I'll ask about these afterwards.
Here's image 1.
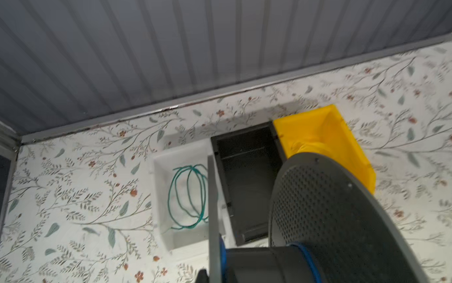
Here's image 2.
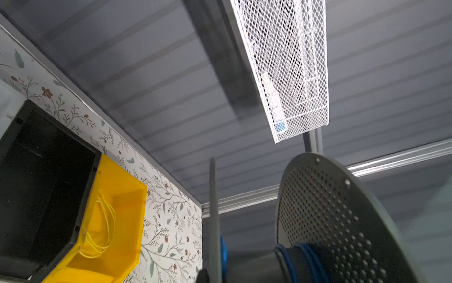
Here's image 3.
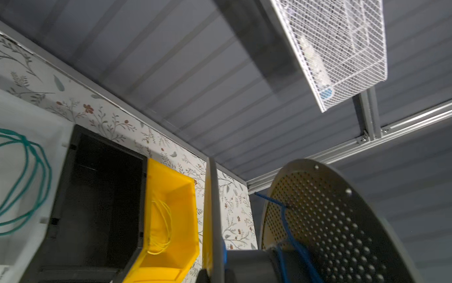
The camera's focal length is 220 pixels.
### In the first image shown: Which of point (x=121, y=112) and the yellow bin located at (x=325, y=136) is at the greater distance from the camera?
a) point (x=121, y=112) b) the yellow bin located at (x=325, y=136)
a)

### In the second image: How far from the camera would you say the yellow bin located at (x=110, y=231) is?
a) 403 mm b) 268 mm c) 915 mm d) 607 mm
a)

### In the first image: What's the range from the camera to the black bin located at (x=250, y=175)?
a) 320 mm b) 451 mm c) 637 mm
b)

